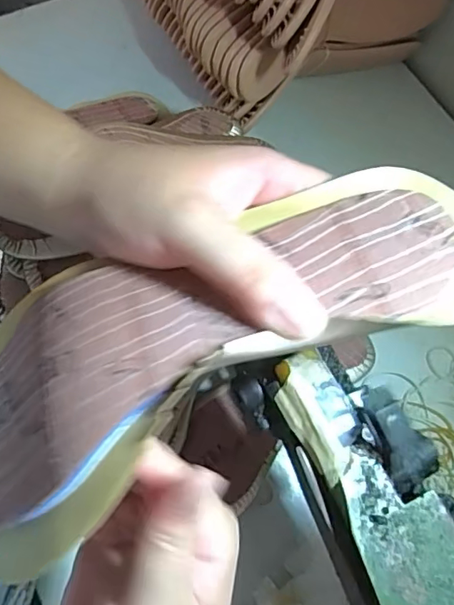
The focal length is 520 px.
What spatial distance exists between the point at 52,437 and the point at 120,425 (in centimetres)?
2.6

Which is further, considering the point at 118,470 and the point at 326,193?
the point at 326,193

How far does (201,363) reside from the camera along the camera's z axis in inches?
7.25

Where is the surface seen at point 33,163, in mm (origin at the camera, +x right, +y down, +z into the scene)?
(-81, -58, 212)

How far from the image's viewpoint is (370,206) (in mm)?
201

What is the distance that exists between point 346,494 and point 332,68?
0.435 m

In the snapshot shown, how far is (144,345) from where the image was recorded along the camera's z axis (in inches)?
7.43

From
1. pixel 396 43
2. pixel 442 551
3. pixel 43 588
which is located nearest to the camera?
pixel 442 551

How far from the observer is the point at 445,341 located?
45.4 centimetres

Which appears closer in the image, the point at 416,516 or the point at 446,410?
the point at 416,516

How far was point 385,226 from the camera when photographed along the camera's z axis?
195mm

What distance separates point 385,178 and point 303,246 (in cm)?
4.3

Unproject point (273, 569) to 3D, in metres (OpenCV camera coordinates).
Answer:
(0.032, 0.188, 0.394)

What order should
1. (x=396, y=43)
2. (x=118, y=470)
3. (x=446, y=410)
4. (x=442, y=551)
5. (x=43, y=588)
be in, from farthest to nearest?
(x=396, y=43) → (x=446, y=410) → (x=43, y=588) → (x=442, y=551) → (x=118, y=470)

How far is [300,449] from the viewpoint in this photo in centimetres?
25.8

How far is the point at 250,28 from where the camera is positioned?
39.3 cm

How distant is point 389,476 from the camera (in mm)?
245

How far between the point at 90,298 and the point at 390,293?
0.367 feet

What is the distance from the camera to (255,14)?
1.173ft

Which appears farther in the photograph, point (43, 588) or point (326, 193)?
point (43, 588)

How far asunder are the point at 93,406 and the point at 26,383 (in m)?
0.038

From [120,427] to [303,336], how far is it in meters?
0.069

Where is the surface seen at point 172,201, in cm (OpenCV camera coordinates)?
(-2.0, -3.6, 18.5)
